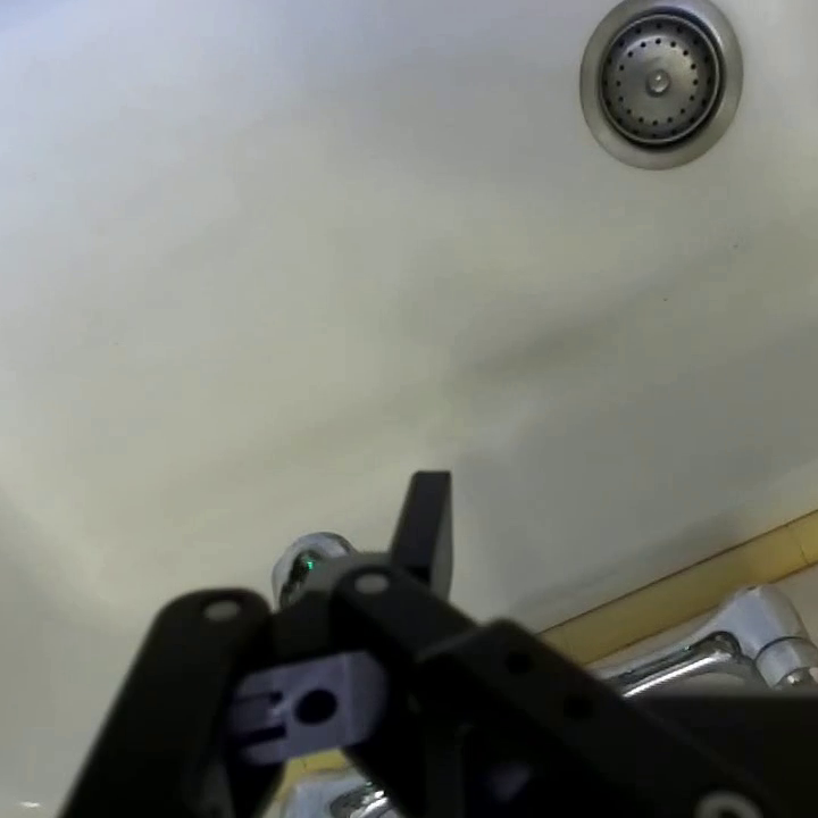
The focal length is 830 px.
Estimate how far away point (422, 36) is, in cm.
52.0
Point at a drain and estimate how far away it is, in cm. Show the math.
Location: (662, 55)
Edges: (581, 84), (740, 84)
Apparent size = 740 − 581 = 159 px
Real size ≈ 10.8 cm
Depth = focal length × real size ÷ apparent size = 830 × 10.8 ÷ 159 = 56.4 cm
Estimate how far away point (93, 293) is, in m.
0.552
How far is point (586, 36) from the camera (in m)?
0.536
